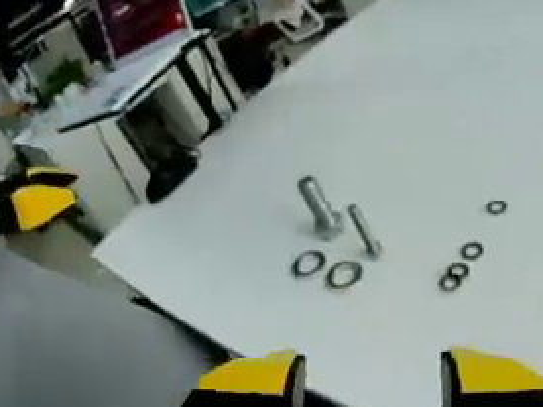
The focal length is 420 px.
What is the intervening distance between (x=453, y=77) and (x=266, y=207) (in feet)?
1.125

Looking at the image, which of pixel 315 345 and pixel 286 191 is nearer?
pixel 315 345

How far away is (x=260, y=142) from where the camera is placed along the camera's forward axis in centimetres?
68.5

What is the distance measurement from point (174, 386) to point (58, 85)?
325.3 cm

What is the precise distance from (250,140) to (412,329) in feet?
1.598

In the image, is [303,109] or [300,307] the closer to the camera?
[300,307]

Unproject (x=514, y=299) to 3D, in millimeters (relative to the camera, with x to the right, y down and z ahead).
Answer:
(176, 76, 267)

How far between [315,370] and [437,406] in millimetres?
103

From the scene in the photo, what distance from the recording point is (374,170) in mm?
480

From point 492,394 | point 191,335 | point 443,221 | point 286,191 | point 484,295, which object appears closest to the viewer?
point 492,394

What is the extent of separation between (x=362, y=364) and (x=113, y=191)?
2.191 metres

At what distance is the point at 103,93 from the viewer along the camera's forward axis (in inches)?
33.18

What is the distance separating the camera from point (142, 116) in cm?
254.8

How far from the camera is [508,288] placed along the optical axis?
277 mm

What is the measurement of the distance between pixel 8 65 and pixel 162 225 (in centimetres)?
510.1

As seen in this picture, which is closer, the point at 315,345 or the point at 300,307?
the point at 315,345

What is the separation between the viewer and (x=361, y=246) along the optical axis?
0.395m

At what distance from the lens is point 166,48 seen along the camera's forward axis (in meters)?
0.834

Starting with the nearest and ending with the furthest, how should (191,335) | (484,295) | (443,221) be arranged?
(484,295)
(443,221)
(191,335)

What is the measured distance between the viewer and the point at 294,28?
2610mm

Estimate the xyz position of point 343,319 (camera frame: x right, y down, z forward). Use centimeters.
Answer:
(5.8, 9.8, 33.9)

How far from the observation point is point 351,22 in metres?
1.060

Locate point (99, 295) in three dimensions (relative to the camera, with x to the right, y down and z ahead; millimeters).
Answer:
(-193, 102, 427)
